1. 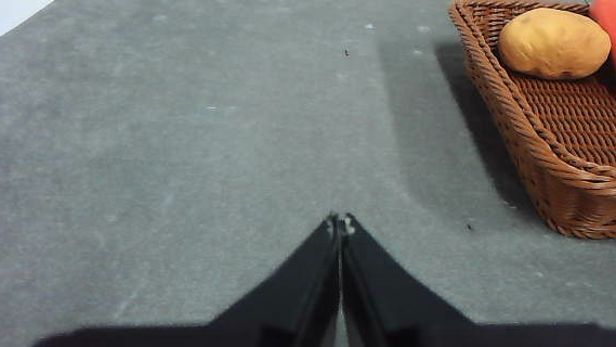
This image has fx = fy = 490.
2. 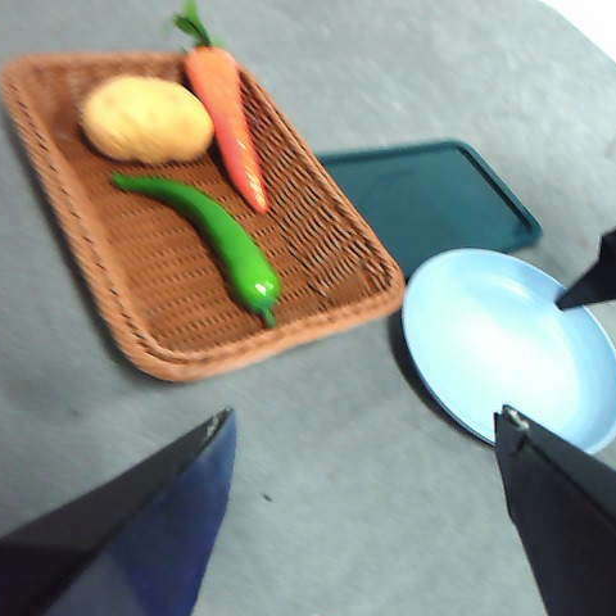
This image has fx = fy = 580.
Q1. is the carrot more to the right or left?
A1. left

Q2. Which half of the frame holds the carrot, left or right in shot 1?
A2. right

